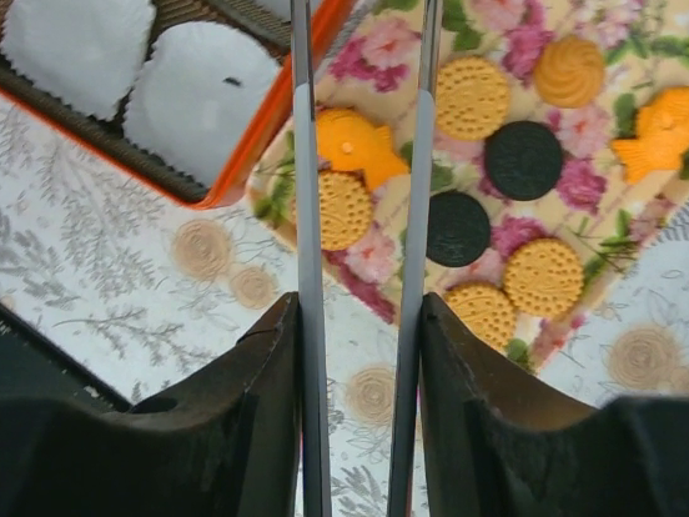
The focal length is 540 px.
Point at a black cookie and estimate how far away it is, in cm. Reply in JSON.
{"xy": [524, 149], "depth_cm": 31.4}
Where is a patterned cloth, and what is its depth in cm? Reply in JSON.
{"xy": [141, 279], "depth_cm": 35.0}
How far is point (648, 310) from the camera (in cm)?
34.0
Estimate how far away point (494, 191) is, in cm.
32.9
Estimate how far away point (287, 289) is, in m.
0.347
